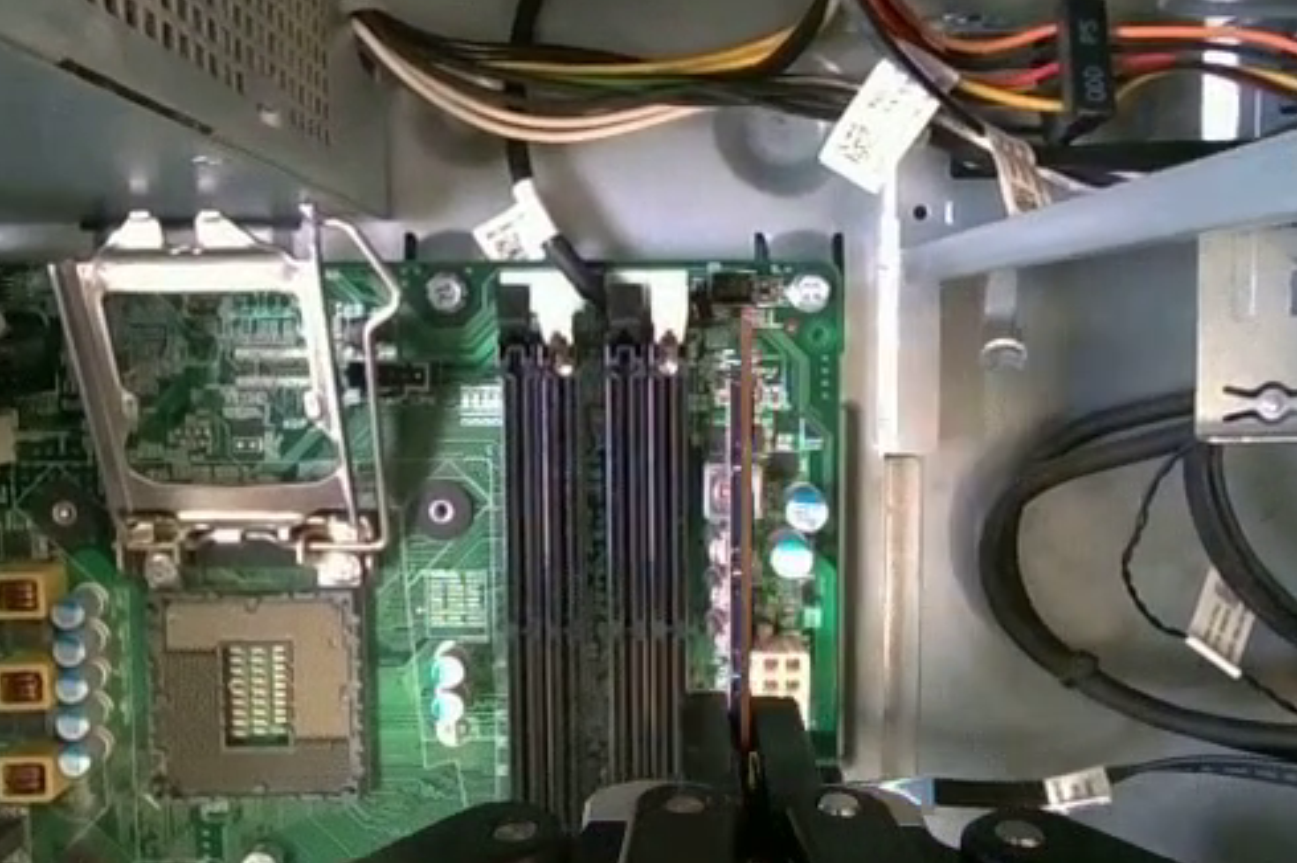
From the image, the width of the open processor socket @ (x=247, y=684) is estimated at 4.0 cm.
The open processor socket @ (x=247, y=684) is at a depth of 21.1 cm.
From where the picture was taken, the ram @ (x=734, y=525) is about 20.5 cm away.
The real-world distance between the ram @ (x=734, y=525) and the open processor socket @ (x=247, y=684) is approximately 10.4 cm.
